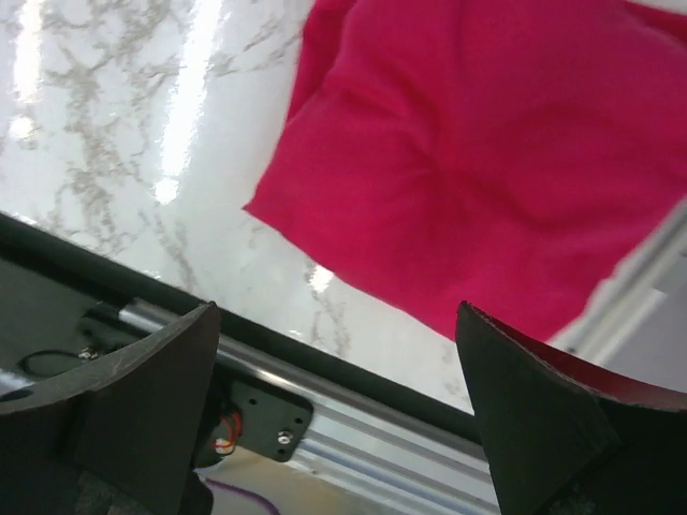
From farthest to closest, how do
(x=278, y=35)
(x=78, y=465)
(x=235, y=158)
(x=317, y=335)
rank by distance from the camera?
(x=317, y=335)
(x=235, y=158)
(x=278, y=35)
(x=78, y=465)

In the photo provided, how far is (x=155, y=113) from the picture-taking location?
26.2 centimetres

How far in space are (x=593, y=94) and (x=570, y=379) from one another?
0.19 metres

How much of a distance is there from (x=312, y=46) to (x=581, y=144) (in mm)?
156

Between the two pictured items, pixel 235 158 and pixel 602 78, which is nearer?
pixel 602 78

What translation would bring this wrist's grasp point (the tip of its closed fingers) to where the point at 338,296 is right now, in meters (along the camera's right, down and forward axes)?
(0.000, 0.007, 0.152)

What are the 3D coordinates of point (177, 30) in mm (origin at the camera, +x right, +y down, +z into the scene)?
(-95, -132, 241)

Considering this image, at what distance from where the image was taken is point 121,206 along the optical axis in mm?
291

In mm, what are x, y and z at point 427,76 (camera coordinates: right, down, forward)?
(45, -94, 216)

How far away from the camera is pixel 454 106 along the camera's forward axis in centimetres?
22.4

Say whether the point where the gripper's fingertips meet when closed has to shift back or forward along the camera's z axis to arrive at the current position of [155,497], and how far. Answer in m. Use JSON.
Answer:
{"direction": "back", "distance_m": 0.050}

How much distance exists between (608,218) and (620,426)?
0.21m

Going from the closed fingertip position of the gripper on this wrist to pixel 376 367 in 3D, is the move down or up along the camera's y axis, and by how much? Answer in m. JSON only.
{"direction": "down", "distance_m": 0.063}

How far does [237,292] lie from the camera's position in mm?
309

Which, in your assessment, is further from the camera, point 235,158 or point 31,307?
point 31,307

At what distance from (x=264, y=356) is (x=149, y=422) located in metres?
0.24

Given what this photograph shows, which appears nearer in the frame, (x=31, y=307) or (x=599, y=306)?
(x=599, y=306)

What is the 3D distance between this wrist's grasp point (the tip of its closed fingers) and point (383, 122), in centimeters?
12.4

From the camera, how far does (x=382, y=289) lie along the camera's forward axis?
26.9 centimetres

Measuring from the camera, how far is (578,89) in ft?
0.70

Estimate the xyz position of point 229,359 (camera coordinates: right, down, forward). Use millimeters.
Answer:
(-88, 79, 327)

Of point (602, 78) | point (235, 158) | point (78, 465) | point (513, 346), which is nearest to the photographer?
point (78, 465)

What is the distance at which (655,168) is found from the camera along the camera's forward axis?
8.77 inches

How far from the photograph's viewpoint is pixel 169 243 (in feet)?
0.98

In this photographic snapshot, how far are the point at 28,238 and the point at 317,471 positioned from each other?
0.30m

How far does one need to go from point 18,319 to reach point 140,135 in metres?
0.20

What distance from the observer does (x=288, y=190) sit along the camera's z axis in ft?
0.82
